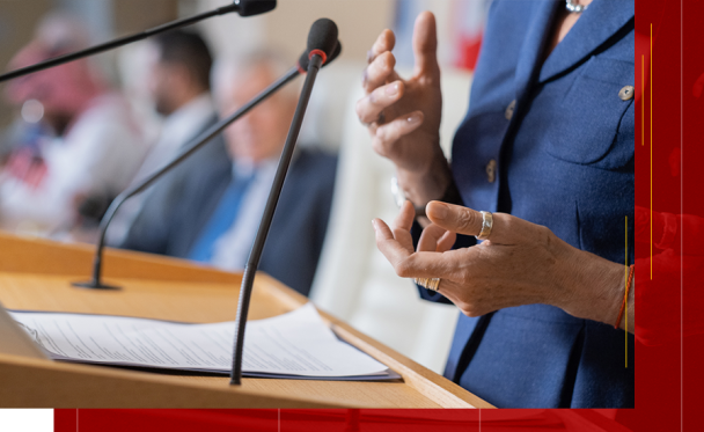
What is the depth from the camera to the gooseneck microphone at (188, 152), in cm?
167.9
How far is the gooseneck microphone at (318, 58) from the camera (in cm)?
141.9
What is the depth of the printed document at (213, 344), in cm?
148.1
